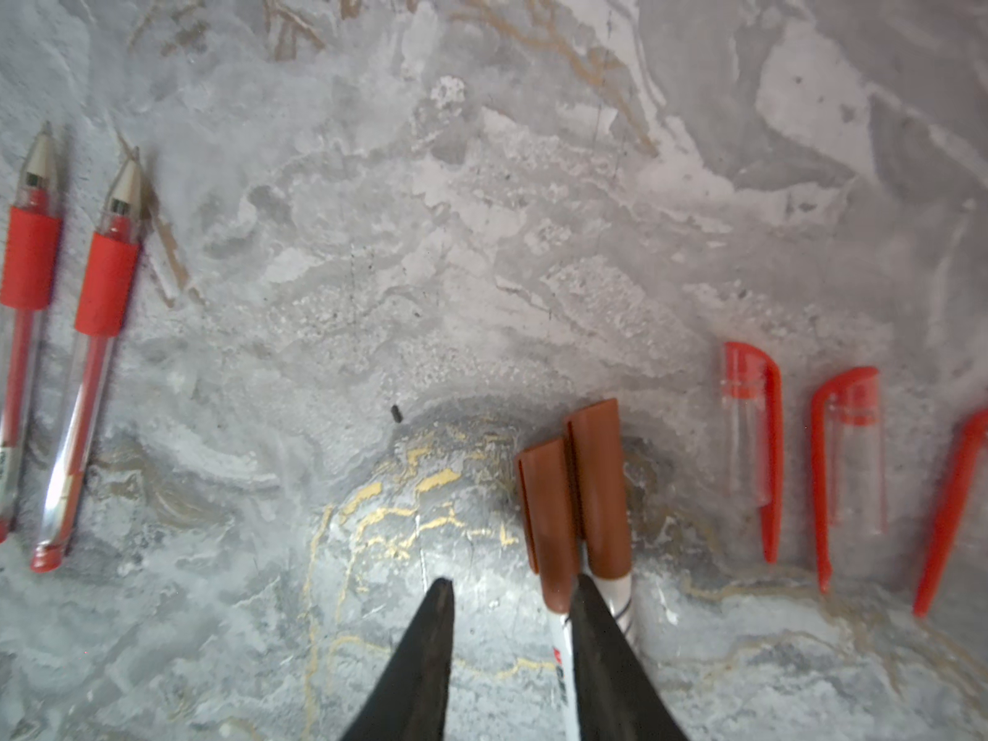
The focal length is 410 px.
**How far apart sideways are the gripper tips and the brown cap located at (x=594, y=425), and in what direction in millimeters? No need to be exact. Say it as you would aloud.**
Right twenty-two millimetres.

**How far is the brown cap located at (x=594, y=425) in front of your fingers, counting only the direction they point in millimeters? No need to be exact. Say it as you would aloud.**
Twenty-one millimetres.

**in my own camera frame should I move up or down so I'm pointing straight at the brown cap located at (x=594, y=425)**
Up.

